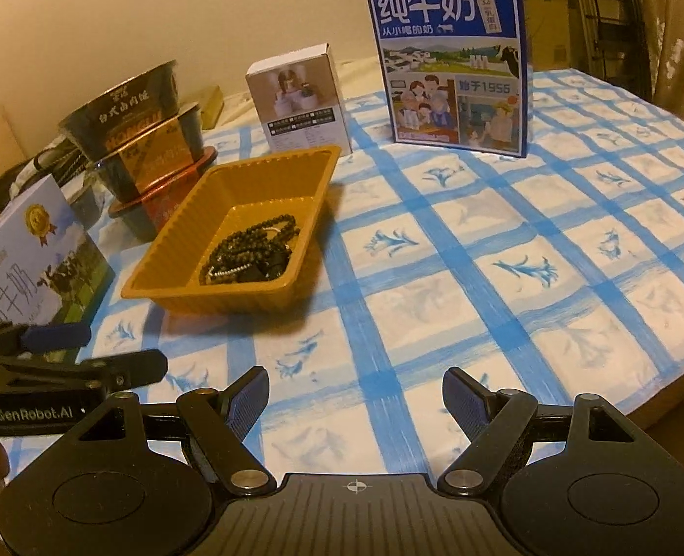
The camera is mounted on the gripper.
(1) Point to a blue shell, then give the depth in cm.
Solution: No blue shell in this image
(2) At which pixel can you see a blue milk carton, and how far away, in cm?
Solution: x=452, y=65, 44.1 centimeters
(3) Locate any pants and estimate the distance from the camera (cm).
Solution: Can't see any pants
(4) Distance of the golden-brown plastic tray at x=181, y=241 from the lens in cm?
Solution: 43.7
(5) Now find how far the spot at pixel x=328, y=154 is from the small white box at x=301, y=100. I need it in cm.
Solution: 13.1
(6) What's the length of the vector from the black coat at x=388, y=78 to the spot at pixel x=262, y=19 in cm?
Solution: Not in frame
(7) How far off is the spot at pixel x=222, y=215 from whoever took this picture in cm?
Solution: 51.9
